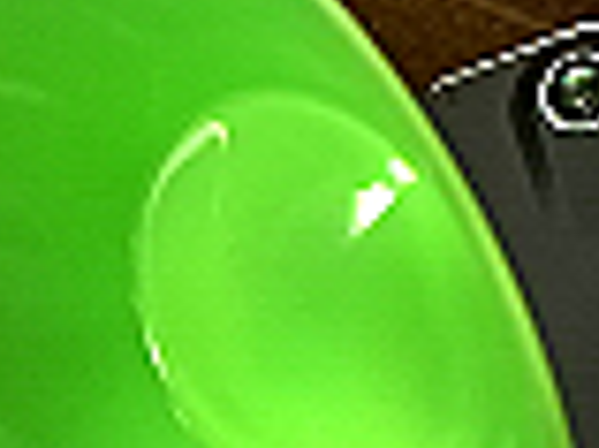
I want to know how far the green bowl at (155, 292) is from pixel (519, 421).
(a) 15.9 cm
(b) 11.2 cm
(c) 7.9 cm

b

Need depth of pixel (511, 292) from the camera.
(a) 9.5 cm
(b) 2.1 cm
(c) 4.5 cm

a

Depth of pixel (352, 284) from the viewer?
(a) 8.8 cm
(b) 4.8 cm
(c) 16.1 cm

c

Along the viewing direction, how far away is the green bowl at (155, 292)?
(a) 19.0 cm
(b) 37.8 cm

a

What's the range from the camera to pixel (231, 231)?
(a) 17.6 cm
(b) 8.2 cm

a

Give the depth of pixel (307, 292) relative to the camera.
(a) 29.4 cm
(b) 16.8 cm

b

